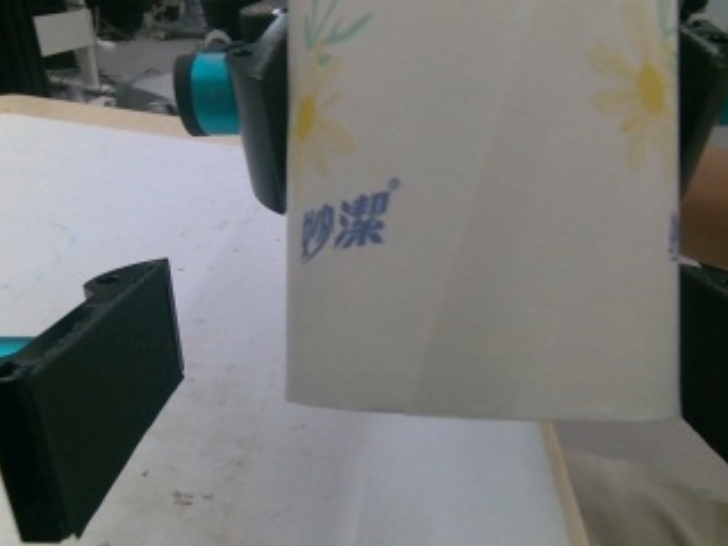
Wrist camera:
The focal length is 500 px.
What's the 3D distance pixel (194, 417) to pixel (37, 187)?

27.9 cm

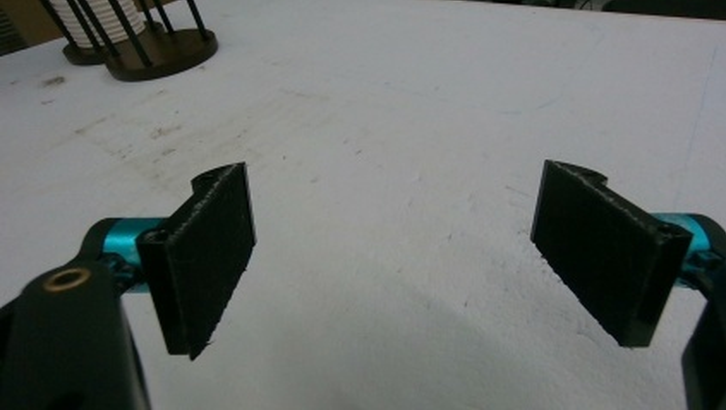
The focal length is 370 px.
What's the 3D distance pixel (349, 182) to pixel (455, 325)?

9.5 cm

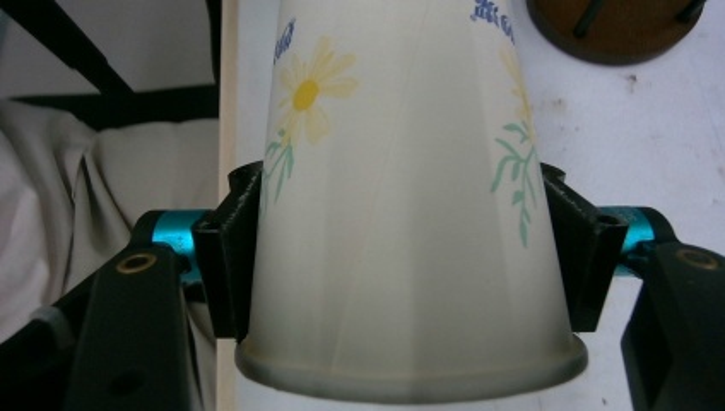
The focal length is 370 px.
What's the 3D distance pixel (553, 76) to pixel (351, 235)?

23.5 cm

